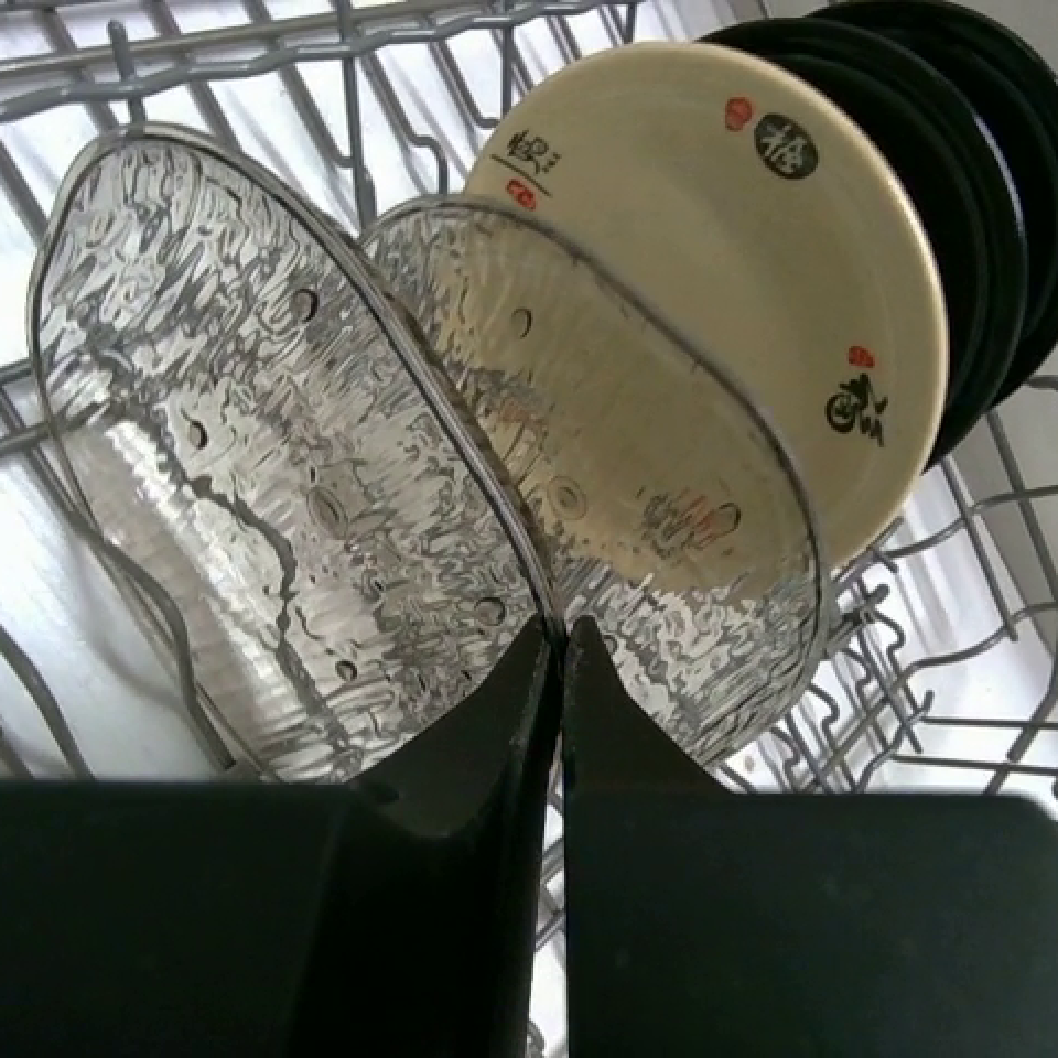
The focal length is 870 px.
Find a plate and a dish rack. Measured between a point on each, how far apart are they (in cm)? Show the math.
Plate: at (721, 188), depth ≈ 21.6 cm
Dish rack: at (27, 673), depth ≈ 20.6 cm
Difference across the image ≈ 20.7 cm
Depth difference = 21.6 − 20.6 = 1.0 cm
Total distance = √(difference across the image² + depth difference²) = √(20.7² + 1.0²) = 20.7 cm
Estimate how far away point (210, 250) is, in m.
0.155
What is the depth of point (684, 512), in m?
0.188
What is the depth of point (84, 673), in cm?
21.3
